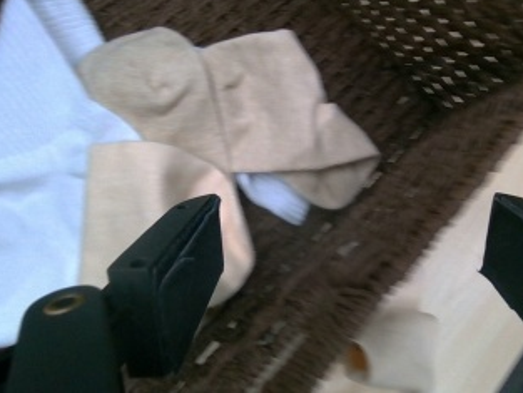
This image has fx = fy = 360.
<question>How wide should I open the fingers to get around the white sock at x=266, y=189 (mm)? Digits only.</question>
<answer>19</answer>
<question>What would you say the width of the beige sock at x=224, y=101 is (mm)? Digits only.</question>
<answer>77</answer>
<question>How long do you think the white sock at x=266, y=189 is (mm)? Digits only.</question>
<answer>47</answer>
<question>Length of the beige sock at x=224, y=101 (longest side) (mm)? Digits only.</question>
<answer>159</answer>
